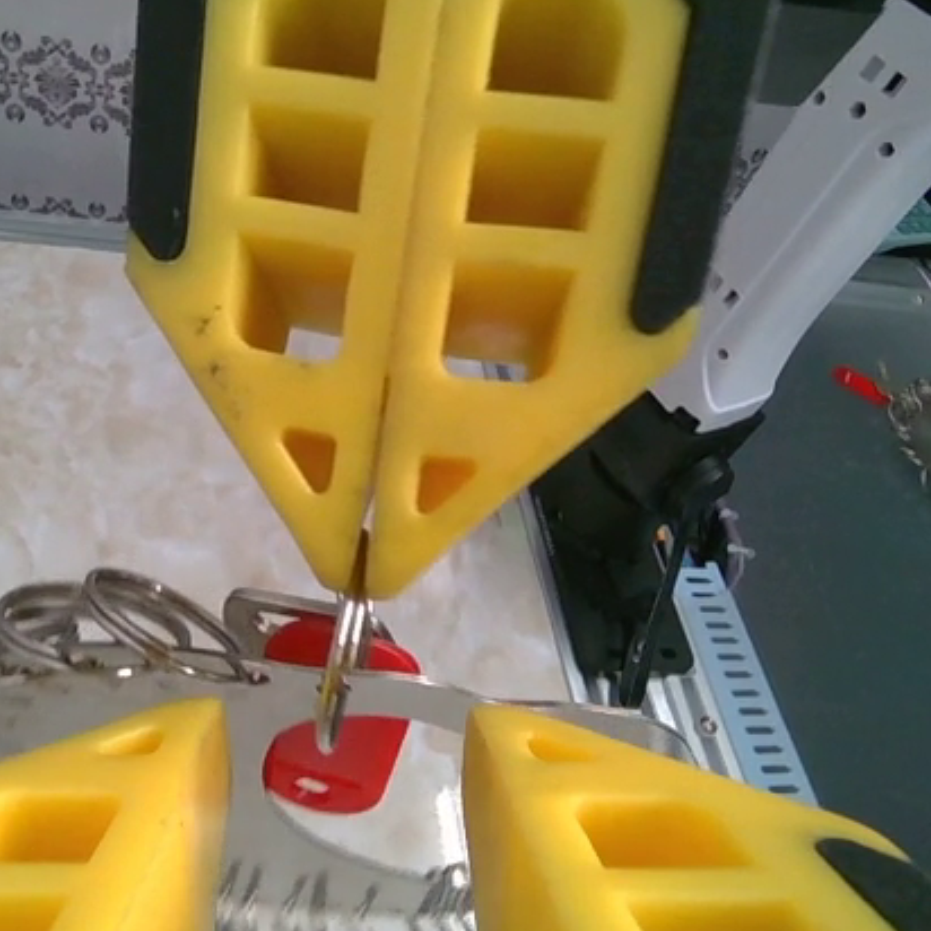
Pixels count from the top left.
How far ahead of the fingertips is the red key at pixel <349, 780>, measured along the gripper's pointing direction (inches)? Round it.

1 in

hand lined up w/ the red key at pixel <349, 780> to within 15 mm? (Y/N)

N

